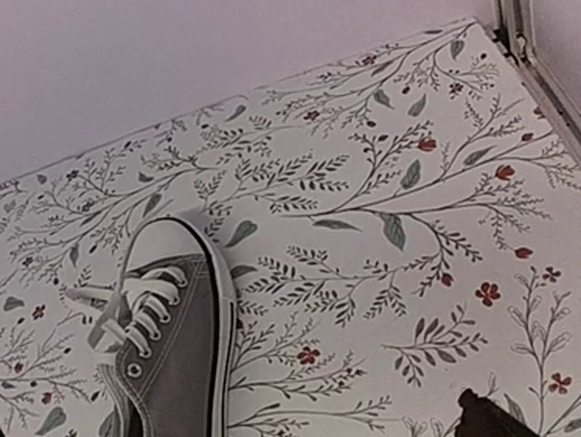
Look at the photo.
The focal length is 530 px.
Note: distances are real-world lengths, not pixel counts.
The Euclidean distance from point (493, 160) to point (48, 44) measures 45.8cm.
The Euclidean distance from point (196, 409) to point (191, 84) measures 36.7cm.
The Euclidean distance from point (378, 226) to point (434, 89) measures 15.8cm.
